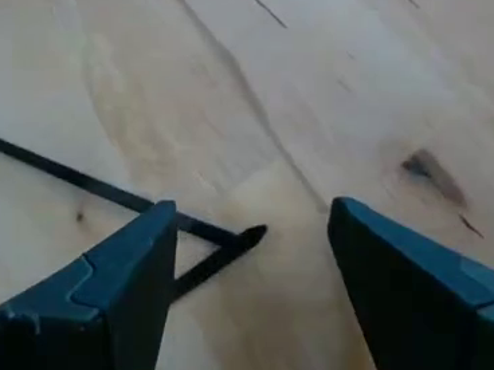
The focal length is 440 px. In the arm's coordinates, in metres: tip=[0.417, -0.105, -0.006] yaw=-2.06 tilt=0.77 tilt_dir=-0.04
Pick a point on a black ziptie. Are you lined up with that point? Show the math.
Black ziptie: pixel (19, 153)
Where the gripper would land if lowered vertically: (265, 222)
Gap right in the image ≈ -0.088 m
Gap up in the image ≈ 0.029 m
Image right, in the arm's axes = (cos(yaw), sin(yaw)) = (cos(-2.06), sin(-2.06)) = (-0.470, -0.883)
Image up, in the arm's axes = (-sin(yaw), cos(yaw)) = (0.883, -0.470)
Move = gap right * image right + gap up * image up = -0.088 * (-0.470, -0.883) + 0.029 * (0.883, -0.470) = (0.067, 0.064) m
New position = tip + move = (0.417, -0.105) + (0.067, 0.064) = (0.484, -0.041) m
Distance to move = sqrt(0.067^2 + 0.064^2) = 0.093 m
Lined up (within 0.02 m)? 0.093 >= 0.02, so no
